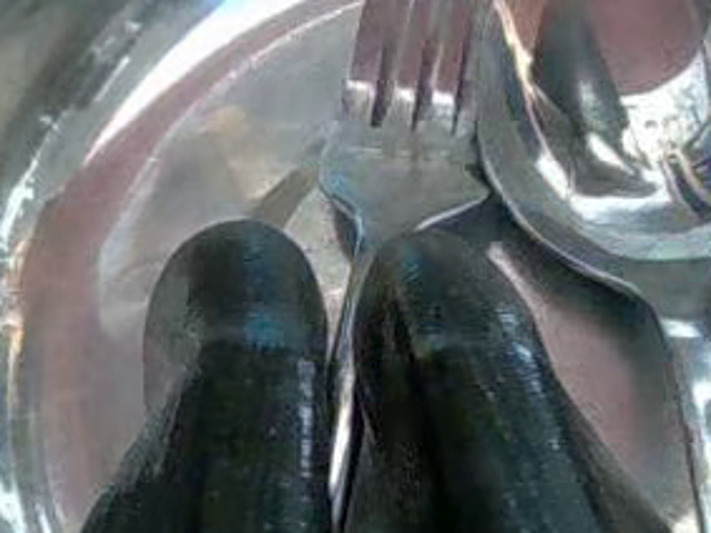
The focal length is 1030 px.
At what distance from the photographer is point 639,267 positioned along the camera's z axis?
128mm

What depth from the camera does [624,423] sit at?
0.13 metres

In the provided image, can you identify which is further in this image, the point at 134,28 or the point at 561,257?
the point at 134,28

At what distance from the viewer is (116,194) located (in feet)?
0.49

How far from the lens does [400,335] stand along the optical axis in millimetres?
86

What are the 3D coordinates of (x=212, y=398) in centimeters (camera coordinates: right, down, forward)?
(-1.0, 0.9, 7.1)

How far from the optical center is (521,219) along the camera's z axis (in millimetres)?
131

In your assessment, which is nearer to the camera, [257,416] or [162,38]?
[257,416]

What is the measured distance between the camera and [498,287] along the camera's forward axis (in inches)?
3.66

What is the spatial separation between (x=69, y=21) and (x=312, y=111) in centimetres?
4.1

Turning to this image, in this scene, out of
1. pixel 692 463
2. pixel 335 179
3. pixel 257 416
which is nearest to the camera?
pixel 257 416

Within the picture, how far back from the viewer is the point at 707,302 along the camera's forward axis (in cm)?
13.0

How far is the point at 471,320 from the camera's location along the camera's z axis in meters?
0.08

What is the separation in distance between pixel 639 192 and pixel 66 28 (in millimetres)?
89

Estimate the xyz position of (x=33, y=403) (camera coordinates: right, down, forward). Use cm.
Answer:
(-4.2, 1.8, 13.0)

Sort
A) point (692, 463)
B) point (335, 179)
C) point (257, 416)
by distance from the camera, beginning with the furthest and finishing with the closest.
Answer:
point (335, 179) → point (692, 463) → point (257, 416)

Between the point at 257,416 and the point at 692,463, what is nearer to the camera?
the point at 257,416

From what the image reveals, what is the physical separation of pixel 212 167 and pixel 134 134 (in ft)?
0.04

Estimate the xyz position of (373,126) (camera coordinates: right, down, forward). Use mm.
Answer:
(2, -20, 146)

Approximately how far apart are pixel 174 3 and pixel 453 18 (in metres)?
0.05

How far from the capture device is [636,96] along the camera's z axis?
130 mm

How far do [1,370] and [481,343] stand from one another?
0.255 ft

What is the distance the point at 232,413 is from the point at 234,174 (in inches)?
3.43
